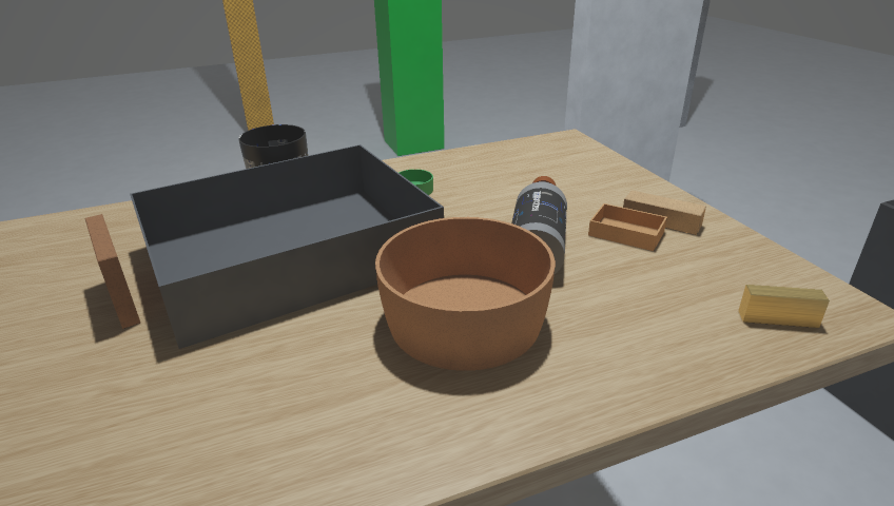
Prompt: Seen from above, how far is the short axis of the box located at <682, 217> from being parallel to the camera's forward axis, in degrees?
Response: 32

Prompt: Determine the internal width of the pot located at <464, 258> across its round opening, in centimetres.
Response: 15

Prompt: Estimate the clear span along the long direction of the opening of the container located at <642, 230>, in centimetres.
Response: 7

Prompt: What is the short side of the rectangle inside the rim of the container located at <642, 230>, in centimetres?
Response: 5

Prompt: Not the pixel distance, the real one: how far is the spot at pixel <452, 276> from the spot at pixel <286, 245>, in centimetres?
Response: 20

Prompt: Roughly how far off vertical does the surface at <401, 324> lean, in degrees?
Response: 7

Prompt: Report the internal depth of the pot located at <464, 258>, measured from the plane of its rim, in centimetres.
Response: 6

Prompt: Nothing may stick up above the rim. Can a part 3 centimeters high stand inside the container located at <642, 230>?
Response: No.

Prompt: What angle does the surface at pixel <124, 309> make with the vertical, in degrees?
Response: 0

